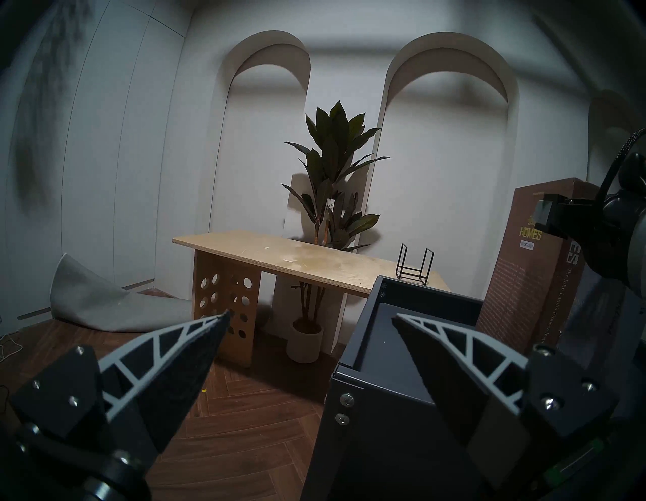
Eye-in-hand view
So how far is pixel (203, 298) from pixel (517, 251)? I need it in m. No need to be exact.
1.3 meters
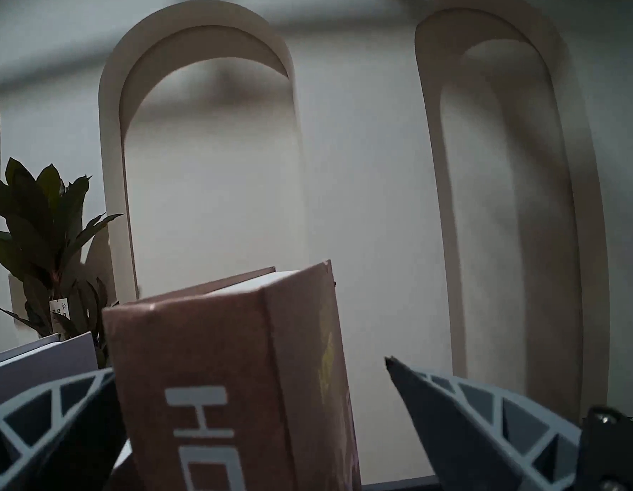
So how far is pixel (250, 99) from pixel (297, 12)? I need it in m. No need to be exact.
0.4 meters
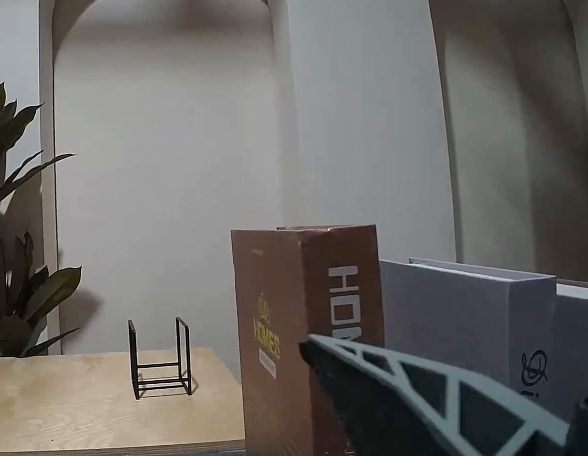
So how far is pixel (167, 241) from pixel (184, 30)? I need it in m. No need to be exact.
0.7 meters
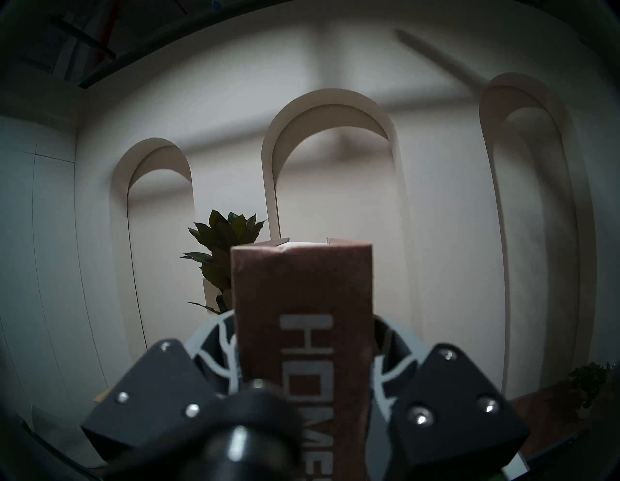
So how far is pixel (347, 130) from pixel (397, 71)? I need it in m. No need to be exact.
0.5 meters
